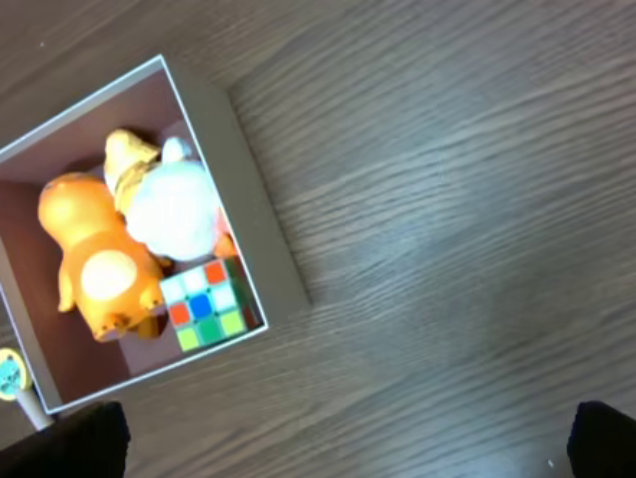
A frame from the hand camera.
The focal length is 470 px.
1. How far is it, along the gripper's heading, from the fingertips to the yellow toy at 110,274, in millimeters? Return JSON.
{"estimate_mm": 244}
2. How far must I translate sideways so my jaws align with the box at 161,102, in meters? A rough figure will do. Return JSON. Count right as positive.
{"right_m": -0.14}
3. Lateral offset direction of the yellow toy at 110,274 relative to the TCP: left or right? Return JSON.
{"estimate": "left"}
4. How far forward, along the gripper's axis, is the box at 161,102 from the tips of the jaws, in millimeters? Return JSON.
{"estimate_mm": 305}
